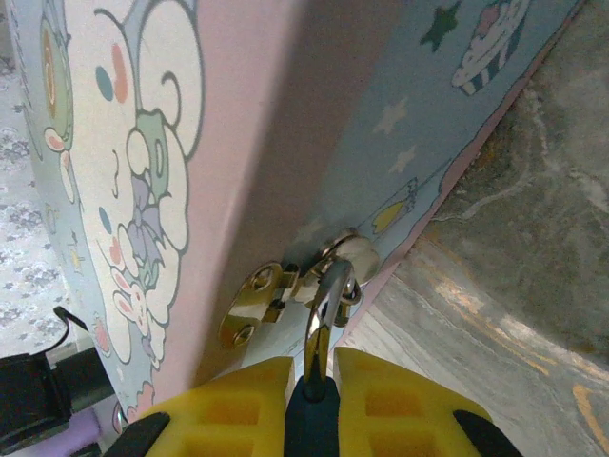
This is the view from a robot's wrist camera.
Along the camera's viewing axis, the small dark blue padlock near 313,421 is 6.6 centimetres out.
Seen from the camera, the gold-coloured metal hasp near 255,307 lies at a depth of 6.5 centimetres.
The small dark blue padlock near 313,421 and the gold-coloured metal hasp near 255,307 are 2.3 centimetres apart.
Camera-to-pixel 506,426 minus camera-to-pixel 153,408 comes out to 4.1 centimetres.
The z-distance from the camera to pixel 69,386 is 39.6 centimetres.
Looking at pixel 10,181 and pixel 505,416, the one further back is pixel 10,181.
